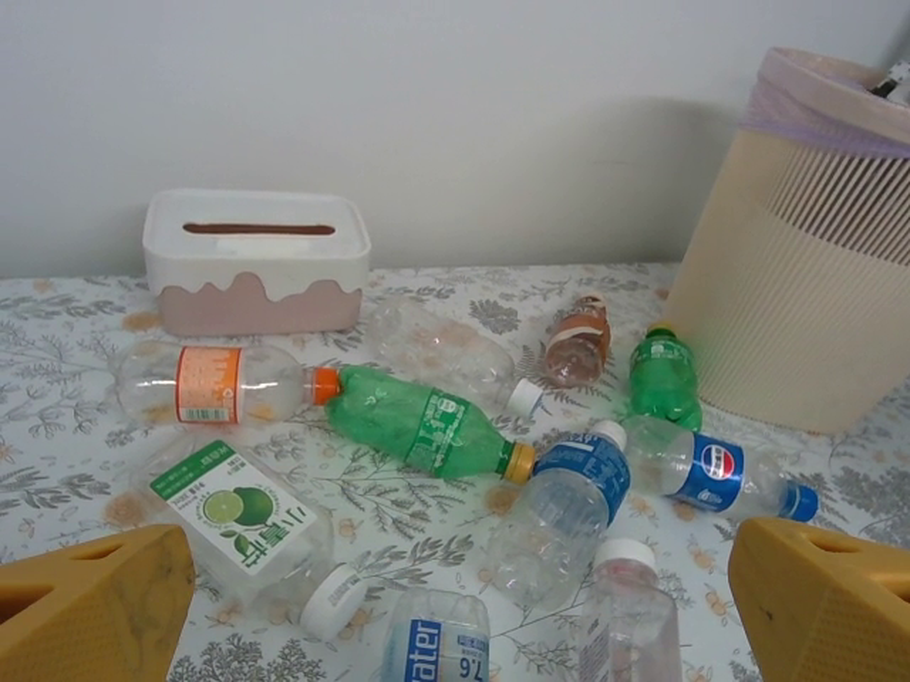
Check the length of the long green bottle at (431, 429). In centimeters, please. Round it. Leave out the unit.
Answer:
15
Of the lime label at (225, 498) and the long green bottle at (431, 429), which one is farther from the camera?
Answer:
long green bottle
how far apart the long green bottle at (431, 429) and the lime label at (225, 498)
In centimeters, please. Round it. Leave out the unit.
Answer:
14
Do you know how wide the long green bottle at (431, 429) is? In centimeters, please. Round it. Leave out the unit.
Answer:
6
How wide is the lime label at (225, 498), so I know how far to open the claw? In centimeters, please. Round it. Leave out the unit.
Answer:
5
